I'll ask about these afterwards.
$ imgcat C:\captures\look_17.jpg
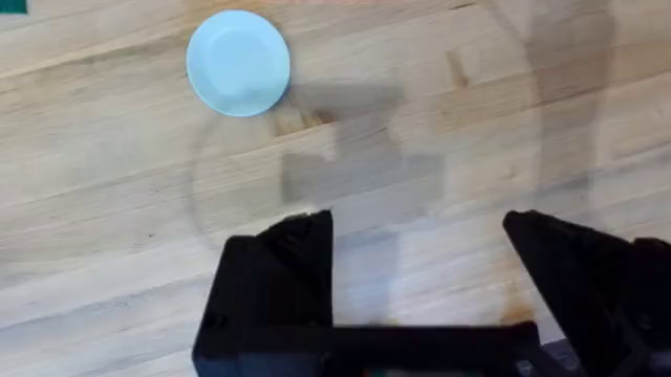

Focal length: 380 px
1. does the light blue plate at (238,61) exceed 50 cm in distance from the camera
No
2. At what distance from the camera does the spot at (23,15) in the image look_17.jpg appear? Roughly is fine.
41 cm
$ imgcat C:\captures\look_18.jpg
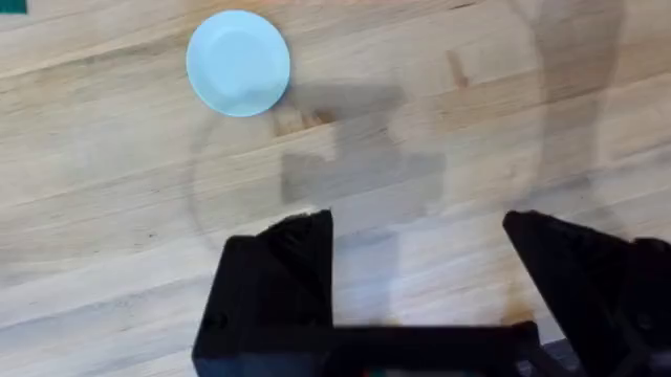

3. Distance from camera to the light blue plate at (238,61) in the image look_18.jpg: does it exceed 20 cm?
Yes
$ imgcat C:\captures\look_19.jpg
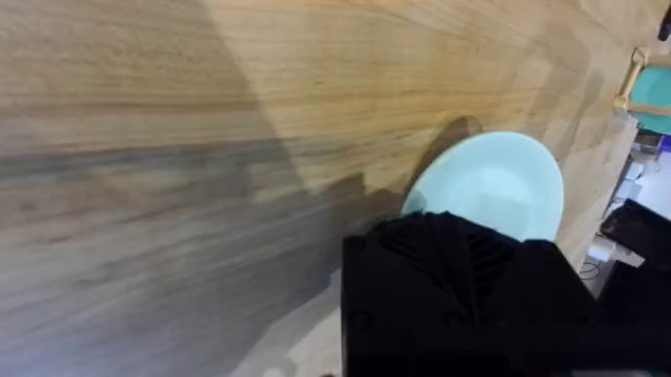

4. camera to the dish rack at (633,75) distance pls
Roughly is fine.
56 cm
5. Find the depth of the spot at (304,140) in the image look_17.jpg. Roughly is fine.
45 cm
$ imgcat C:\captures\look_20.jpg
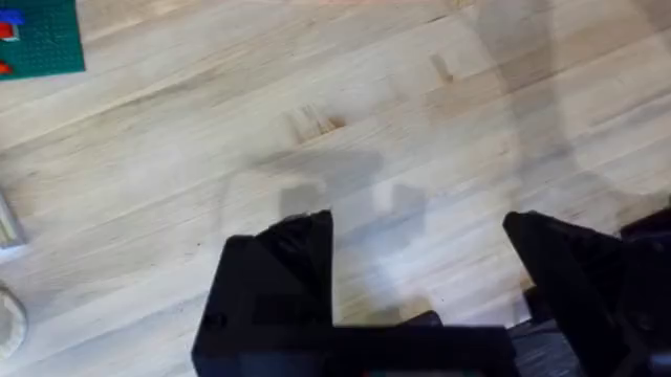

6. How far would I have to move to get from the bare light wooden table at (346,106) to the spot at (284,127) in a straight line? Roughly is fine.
9 cm
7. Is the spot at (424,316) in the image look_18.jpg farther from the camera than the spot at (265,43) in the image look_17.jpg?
Yes
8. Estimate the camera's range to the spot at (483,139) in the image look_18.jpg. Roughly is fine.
47 cm
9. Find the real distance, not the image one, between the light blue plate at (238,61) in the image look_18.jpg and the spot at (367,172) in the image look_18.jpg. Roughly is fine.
20 cm
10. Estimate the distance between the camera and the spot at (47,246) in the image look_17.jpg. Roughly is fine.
45 cm
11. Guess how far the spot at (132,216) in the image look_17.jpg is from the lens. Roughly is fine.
45 cm
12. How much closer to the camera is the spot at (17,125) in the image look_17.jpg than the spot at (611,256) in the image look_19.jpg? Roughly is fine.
173 cm
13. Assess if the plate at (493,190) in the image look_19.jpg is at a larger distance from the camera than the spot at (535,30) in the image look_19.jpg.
No
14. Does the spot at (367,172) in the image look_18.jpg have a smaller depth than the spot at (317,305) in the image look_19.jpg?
No
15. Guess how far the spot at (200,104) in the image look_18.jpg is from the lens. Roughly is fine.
44 cm
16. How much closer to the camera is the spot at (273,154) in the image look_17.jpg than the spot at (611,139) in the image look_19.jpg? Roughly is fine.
22 cm
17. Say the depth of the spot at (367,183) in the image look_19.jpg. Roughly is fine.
17 cm
